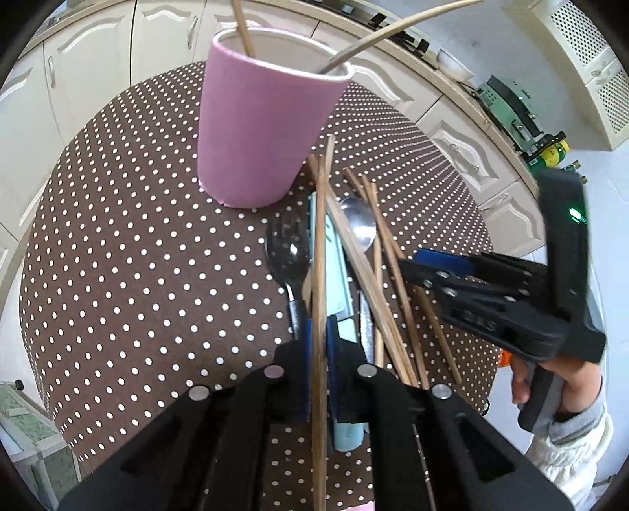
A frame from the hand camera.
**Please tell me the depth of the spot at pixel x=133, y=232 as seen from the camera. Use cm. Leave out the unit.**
12

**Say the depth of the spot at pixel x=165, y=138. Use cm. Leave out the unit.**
16

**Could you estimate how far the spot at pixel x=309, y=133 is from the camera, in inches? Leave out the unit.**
5

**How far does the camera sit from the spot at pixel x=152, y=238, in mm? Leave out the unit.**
130

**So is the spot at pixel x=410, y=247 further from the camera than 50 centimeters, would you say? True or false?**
false

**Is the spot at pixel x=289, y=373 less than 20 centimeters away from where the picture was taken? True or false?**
true

